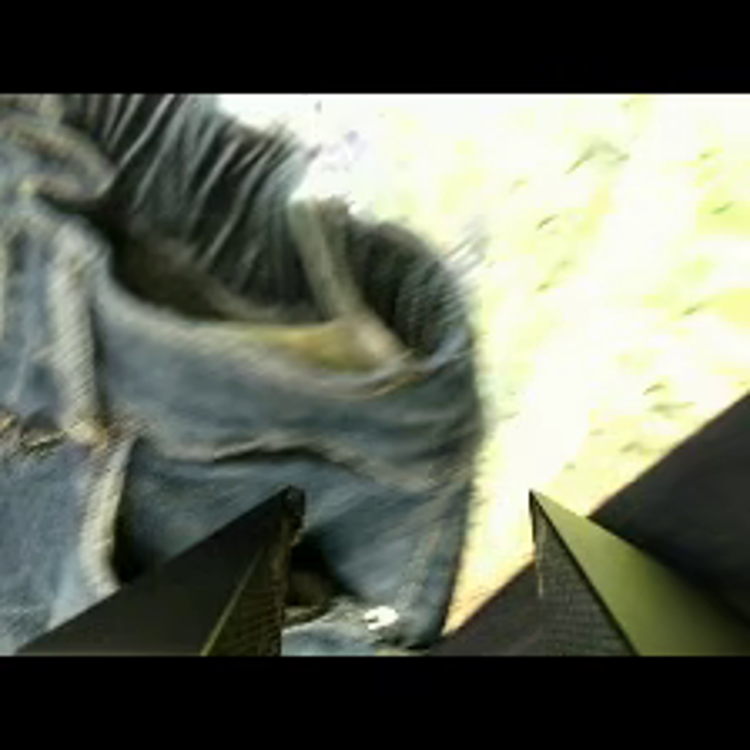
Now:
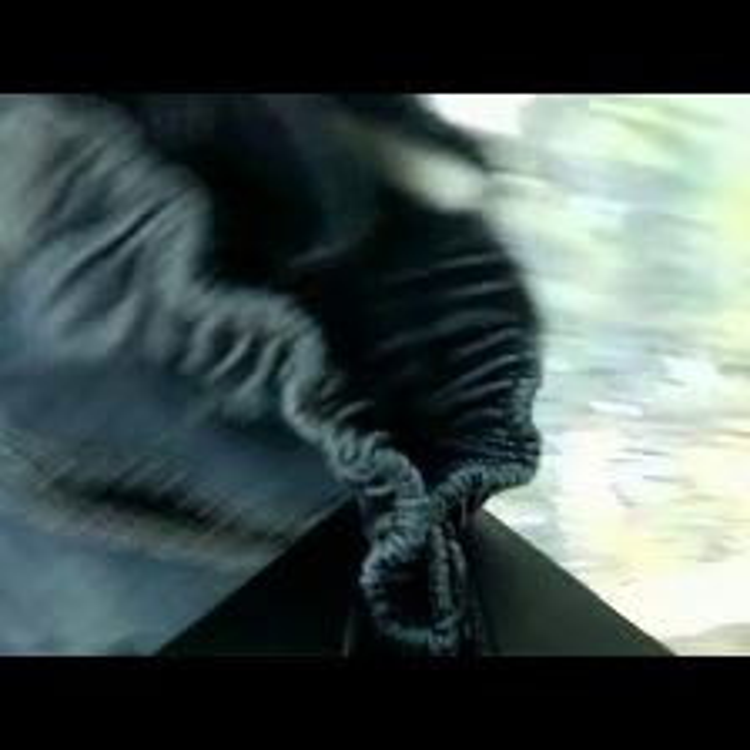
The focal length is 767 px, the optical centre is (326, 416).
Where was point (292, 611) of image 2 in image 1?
on the gripper
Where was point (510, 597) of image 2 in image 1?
on the gripper
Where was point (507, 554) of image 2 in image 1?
on the gripper
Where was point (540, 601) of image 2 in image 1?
on the gripper
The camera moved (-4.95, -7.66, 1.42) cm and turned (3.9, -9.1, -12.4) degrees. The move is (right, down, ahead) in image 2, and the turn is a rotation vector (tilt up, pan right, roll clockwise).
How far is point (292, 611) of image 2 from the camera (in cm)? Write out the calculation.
In image 1: it moves with the camera, so can't triangulate
Estimated depth ≈ 11.0 cm
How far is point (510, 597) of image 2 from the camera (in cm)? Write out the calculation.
In image 1: it moves with the camera, so can't triangulate
Estimated depth ≈ 11.5 cm
